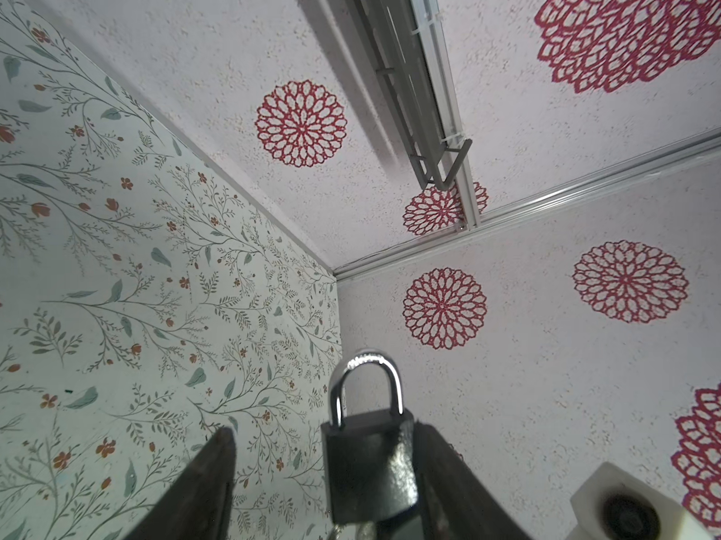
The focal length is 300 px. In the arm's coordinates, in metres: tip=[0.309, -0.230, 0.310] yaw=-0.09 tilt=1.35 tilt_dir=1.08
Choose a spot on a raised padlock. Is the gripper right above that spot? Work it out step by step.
Raised padlock: pixel (369, 465)
Going straight down, the gripper lands at: (326, 443)
Error right in the picture ≈ 0.014 m
Error up in the picture ≈ -0.004 m
Picture right, in the arm's axes = (cos(yaw), sin(yaw)) = (cos(-0.09), sin(-0.09)) = (0.996, -0.090)
Picture up, in the arm's axes = (-sin(yaw), cos(yaw)) = (0.090, 0.996)
Move = error right * picture right + error up * picture up = 0.014 * (0.996, -0.090) + (-0.004) * (0.090, 0.996) = (0.014, -0.005) m
Goal = tip + move = (0.309, -0.230) + (0.014, -0.005) = (0.323, -0.235) m
Length of the move = sqrt(0.014^2 + (-0.005)^2) = 0.015 m
Lined up (within 0.02 m)? 0.015 < 0.02, so yes
